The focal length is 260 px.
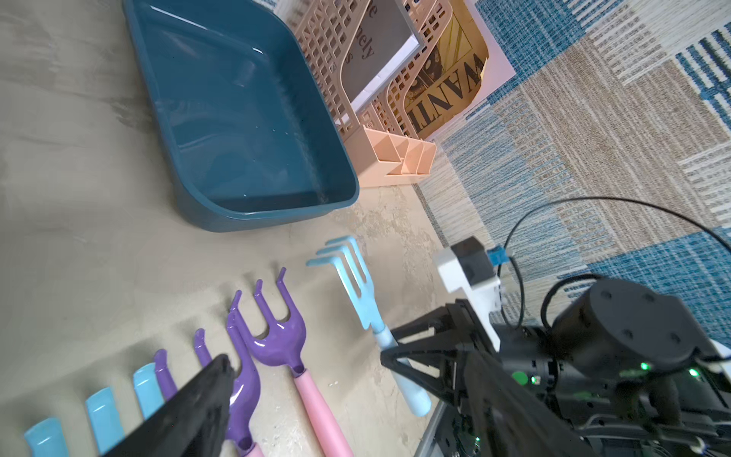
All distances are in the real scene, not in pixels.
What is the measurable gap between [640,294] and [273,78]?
0.545 m

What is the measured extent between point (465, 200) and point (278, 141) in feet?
1.697

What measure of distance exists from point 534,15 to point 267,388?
786mm

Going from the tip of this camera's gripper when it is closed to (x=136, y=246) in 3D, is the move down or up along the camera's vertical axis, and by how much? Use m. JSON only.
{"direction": "up", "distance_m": 0.029}

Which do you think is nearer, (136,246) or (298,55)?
(136,246)

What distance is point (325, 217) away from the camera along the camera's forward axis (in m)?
0.419

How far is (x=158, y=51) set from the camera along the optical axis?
0.325m

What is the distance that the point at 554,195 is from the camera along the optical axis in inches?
22.82

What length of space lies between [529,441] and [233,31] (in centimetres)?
53.9

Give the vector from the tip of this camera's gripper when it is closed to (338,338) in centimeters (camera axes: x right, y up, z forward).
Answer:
(-2.3, -9.4, 24.5)

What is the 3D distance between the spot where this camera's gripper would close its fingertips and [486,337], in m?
0.187

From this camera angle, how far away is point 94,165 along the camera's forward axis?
24.3 cm

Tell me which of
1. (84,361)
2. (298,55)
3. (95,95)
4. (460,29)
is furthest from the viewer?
(460,29)

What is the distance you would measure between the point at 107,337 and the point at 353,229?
326mm

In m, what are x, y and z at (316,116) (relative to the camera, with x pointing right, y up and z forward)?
(-0.067, 0.169, 0.437)

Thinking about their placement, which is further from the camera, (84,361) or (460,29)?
(460,29)

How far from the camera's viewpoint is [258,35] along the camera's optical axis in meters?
0.434

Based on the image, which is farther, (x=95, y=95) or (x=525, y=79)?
(x=525, y=79)

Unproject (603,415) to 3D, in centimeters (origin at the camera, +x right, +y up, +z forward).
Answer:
(20.3, -14.8, 20.9)

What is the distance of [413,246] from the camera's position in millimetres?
571

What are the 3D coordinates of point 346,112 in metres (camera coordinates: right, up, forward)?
(-0.017, 0.188, 0.468)

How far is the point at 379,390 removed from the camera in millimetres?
348

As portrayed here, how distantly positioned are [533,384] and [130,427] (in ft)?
1.069

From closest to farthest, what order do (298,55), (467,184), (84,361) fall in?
(84,361) < (298,55) < (467,184)

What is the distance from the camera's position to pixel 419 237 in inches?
23.79

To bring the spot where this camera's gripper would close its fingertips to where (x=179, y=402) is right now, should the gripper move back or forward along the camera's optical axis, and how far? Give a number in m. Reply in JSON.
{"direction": "back", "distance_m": 0.025}

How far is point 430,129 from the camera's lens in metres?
0.629
